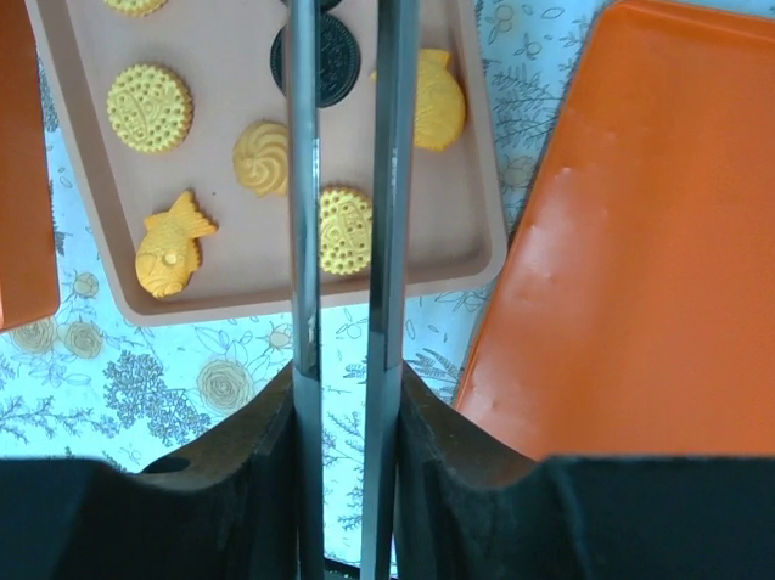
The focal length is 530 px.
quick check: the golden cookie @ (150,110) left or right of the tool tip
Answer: left
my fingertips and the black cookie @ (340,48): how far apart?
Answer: 18.5cm
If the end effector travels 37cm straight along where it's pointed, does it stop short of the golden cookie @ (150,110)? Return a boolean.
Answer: false
